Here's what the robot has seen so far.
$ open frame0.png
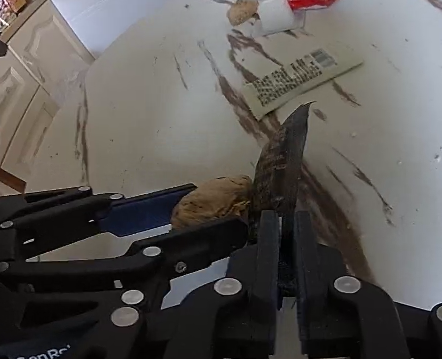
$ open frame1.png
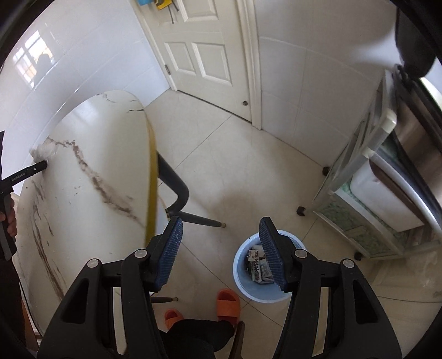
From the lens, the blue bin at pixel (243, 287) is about 17.2 inches away.
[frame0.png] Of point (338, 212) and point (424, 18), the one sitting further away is point (424, 18).
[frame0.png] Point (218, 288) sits 3.1 inches from the camera.
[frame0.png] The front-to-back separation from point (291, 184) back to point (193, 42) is 6.7 inches.
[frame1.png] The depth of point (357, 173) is 13.8 inches.
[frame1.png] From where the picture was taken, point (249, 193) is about 32.1 inches away.
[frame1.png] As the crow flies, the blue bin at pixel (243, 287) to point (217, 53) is 38.2 inches.
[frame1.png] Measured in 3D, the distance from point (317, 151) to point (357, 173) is 16.2 inches.
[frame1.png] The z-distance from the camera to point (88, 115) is 9.1 inches.
